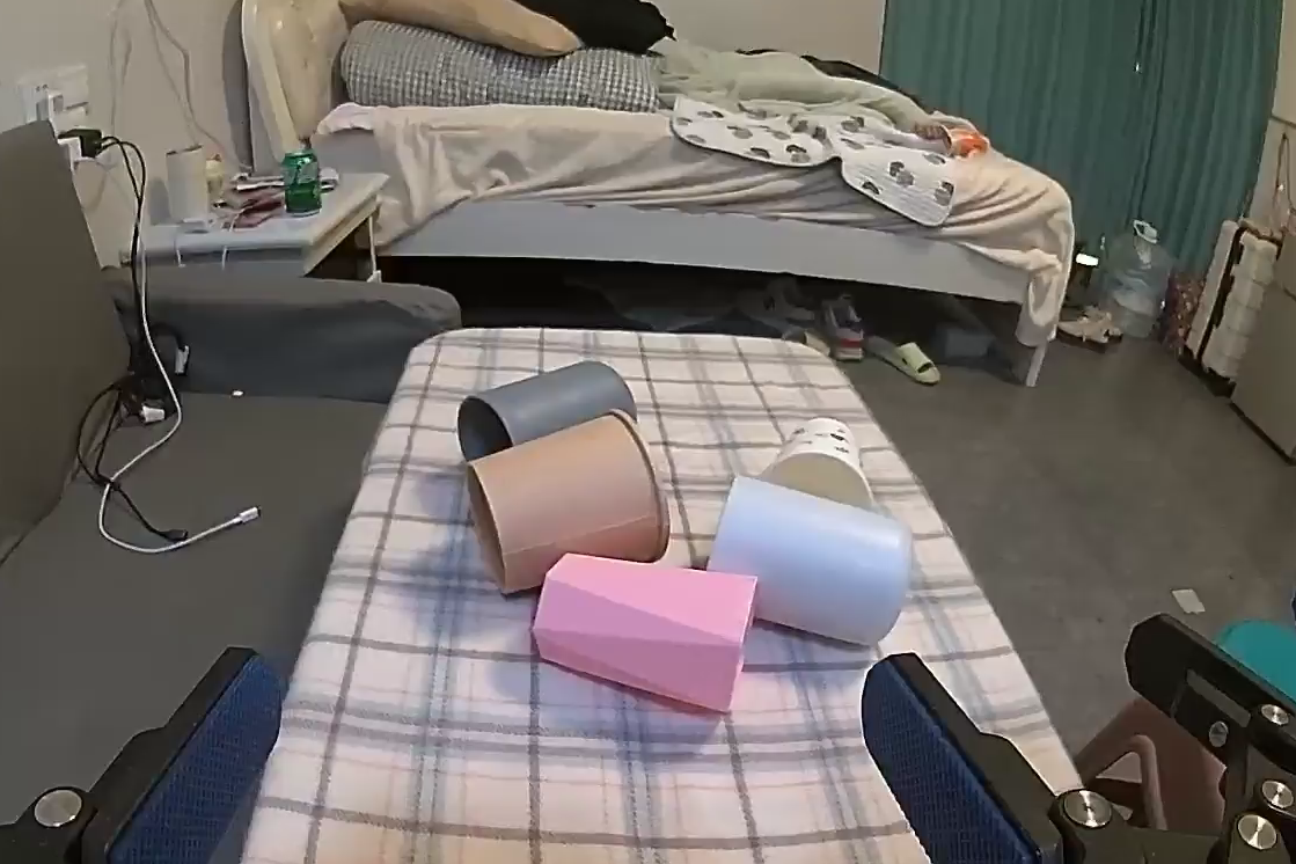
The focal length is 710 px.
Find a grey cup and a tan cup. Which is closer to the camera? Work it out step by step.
Grey cup: at (521, 411), depth ≈ 42.5 cm
Tan cup: at (579, 490), depth ≈ 35.7 cm
Compare the depths: 35.7 < 42.5
Closer: tan cup
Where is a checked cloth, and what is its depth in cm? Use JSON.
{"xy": [502, 861], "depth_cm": 25.6}
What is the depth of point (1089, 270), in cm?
266.9
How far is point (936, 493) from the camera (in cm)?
133.3
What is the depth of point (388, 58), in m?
1.582
